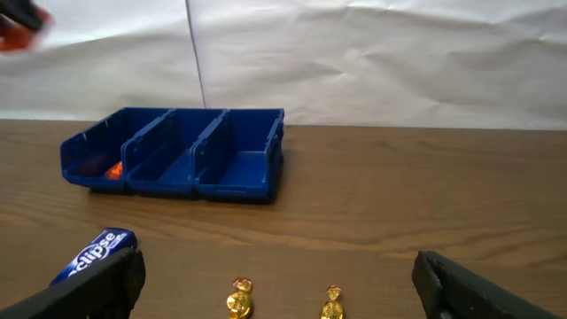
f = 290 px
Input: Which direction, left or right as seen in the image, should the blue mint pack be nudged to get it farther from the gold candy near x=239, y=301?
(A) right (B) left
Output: B
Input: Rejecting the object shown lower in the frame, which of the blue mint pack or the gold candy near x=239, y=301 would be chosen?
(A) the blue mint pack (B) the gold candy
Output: A
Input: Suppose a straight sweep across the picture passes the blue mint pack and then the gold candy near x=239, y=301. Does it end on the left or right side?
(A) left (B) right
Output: B
